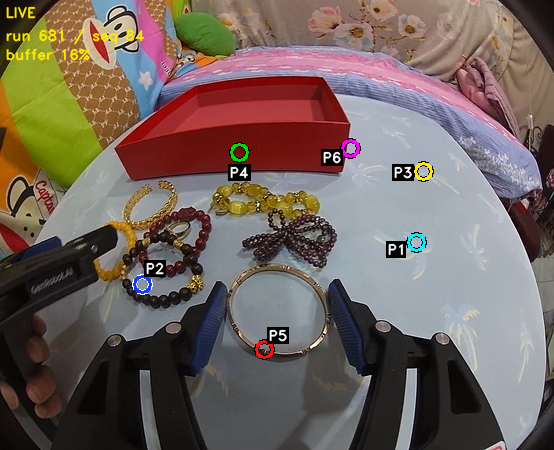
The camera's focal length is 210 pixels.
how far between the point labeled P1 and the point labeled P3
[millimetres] 111 mm
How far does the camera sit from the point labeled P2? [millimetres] 132 mm
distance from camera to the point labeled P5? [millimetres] 104 mm
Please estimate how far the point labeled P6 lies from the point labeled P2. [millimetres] 242 mm
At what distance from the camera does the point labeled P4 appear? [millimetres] 177 mm
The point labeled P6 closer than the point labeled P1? nope
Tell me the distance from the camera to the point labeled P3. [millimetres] 194 mm
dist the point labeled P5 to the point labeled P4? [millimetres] 154 mm
